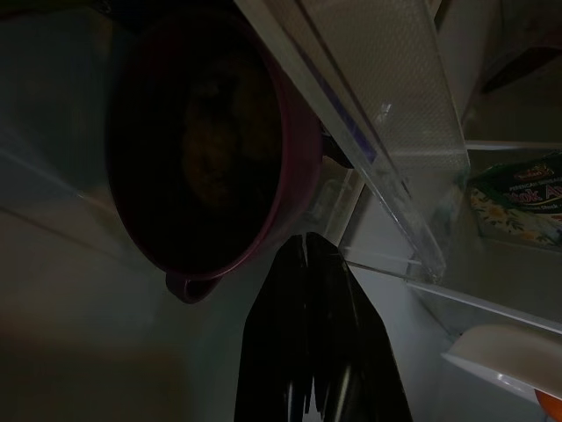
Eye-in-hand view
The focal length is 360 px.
the depth at the dark purple-rimmed bowl located at x=205, y=149? Round it.
Answer:
Approximately 22 centimetres
the depth at point x=25, y=167? Round it.
Answer:
Approximately 17 centimetres
the depth at point x=255, y=235? Round it.
Answer:
Approximately 21 centimetres
the depth at point x=188, y=154? Round it.
Answer:
Approximately 22 centimetres
the depth at point x=362, y=306? Round it.
Answer:
Approximately 7 centimetres
the depth at point x=100, y=229? Round it.
Answer:
Approximately 21 centimetres
How much distance separates the camera from point x=377, y=360? Round it.
Answer:
Approximately 6 centimetres
